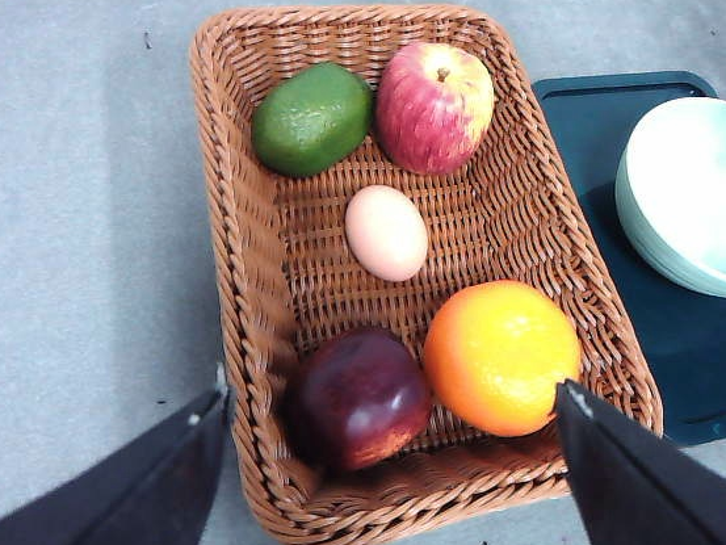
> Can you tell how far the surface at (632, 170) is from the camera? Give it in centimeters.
About 35.0 cm.
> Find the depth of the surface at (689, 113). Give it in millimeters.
383 mm, roughly.
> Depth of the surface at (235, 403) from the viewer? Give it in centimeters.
The surface at (235, 403) sits about 26.6 cm away.
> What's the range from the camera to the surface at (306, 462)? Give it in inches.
Estimated at 11.0 in.
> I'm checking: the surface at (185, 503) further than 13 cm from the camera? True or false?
false
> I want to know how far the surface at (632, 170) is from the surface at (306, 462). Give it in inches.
9.9 in or so.
